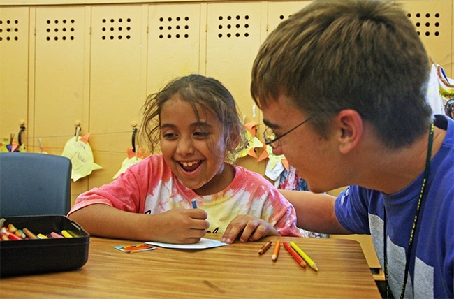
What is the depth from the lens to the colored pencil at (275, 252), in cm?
89.2
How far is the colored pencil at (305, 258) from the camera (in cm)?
84.3
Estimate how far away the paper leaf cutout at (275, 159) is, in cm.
241.8
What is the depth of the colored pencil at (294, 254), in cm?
85.6
